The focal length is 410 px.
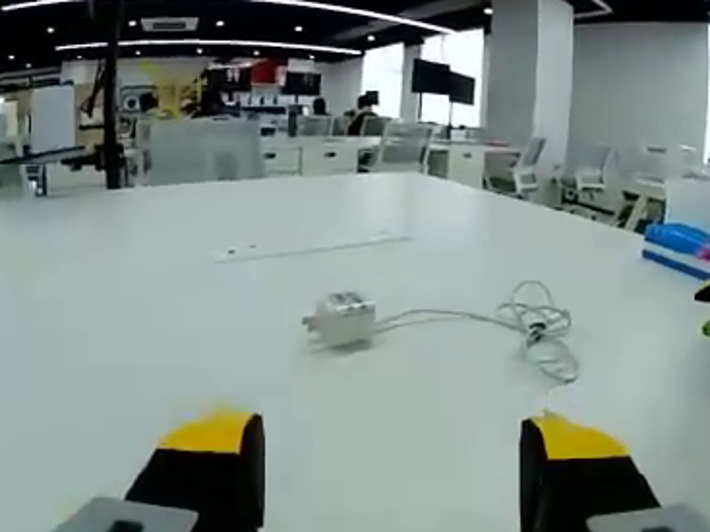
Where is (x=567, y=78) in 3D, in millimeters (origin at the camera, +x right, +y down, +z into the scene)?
(2490, -2158, 3938)

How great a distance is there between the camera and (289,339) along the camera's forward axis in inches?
13.22

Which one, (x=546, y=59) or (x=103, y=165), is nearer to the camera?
(x=103, y=165)

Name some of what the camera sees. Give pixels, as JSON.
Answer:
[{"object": "bare white table", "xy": [26, 329]}]

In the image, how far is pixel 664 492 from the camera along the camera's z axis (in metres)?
0.156

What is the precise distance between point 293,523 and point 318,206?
689mm

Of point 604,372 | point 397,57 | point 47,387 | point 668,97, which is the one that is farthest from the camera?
point 397,57

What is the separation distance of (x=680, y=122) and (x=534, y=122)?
5.998 feet

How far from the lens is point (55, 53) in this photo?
4073mm

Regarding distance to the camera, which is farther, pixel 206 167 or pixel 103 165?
pixel 206 167

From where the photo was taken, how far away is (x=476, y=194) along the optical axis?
1.003 m

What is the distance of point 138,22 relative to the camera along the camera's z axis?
4574mm

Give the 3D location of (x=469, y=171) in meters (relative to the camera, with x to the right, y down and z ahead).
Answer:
(0.960, -0.790, 3.274)

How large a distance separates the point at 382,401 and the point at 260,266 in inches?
11.00

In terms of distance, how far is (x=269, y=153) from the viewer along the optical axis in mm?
2444

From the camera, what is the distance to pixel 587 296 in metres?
0.415

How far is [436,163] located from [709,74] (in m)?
3.462

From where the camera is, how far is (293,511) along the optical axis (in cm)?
17.6
